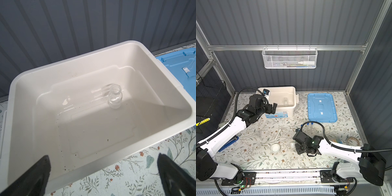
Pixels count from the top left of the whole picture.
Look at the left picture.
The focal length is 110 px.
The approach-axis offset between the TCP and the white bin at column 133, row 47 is 0.257 meters.
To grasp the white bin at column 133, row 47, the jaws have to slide right.
